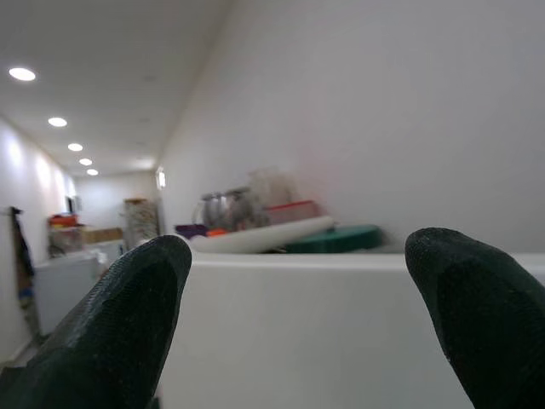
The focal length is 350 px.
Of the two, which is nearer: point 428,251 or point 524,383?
point 524,383

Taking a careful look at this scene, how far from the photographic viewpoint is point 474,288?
0.072 m

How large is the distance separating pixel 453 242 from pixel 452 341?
0.023m

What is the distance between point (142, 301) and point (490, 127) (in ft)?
3.213

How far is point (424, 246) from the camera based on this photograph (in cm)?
9.2

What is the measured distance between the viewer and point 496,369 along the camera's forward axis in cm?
6.7

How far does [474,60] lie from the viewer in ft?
2.844

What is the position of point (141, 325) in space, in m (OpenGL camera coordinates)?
(-0.027, -0.024, -0.068)

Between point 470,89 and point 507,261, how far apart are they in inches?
38.02

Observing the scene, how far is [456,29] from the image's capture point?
897mm

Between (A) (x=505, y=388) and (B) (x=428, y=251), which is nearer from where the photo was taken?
(A) (x=505, y=388)

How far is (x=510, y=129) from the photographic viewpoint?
0.822 meters

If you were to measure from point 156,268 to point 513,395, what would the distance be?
74 millimetres

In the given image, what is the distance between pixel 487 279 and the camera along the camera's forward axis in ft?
0.231

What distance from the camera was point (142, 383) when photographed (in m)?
0.067

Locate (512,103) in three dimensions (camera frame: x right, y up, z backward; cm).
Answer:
(54.9, 23.5, -81.3)

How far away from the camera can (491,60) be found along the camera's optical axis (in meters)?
0.837

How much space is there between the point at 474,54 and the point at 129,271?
3.371 feet

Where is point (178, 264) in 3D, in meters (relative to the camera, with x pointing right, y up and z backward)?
(-0.026, -0.016, -0.088)

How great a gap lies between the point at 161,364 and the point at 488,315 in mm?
70

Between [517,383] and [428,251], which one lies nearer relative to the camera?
[517,383]
